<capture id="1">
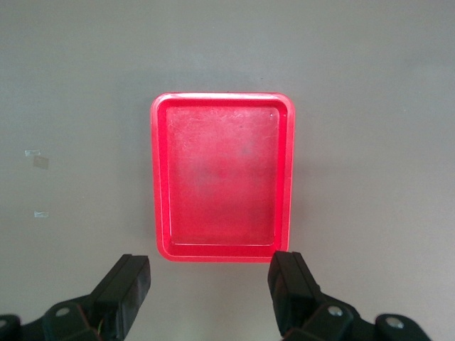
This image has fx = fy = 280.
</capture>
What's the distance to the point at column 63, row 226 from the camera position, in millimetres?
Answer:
583 mm
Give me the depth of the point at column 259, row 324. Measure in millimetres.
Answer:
619 mm
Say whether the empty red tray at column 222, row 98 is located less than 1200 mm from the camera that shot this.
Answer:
Yep
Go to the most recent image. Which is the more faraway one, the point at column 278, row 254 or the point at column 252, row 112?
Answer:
The point at column 252, row 112
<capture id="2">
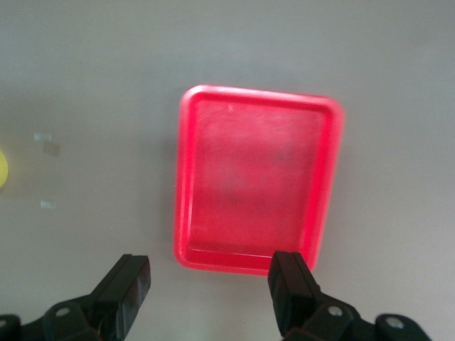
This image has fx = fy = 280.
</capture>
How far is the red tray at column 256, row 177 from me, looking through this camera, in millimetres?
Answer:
500 mm
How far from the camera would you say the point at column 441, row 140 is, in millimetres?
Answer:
476 mm
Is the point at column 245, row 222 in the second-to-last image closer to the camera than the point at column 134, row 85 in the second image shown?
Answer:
Nope
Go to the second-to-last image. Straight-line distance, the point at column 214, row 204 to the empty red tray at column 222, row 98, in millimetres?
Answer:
212 mm
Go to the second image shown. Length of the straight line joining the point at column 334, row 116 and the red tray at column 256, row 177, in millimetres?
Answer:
166 mm
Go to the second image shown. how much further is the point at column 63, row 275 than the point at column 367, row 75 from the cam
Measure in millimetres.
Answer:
111 mm
